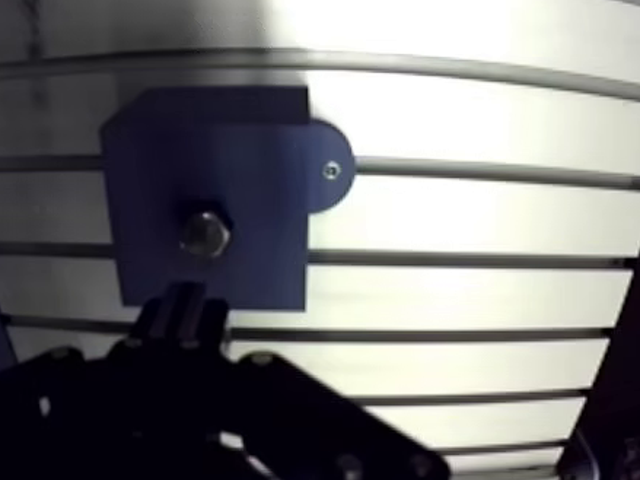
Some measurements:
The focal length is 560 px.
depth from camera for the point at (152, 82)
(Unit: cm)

I'd estimate 24.3 cm.

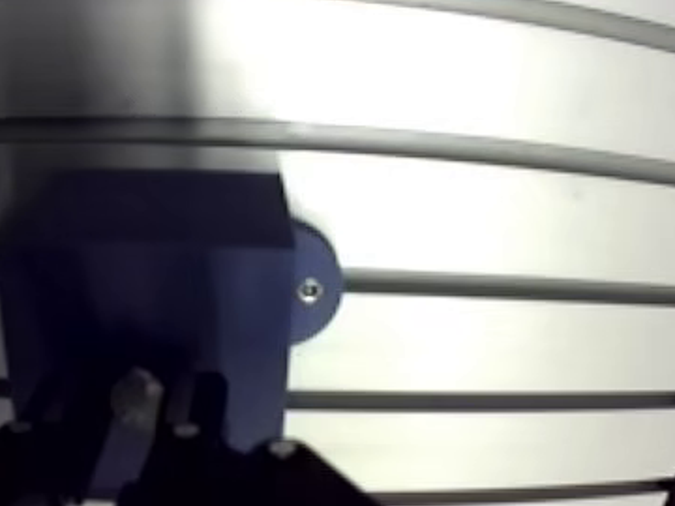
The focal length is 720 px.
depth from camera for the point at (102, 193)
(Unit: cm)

I'd estimate 19.7 cm.

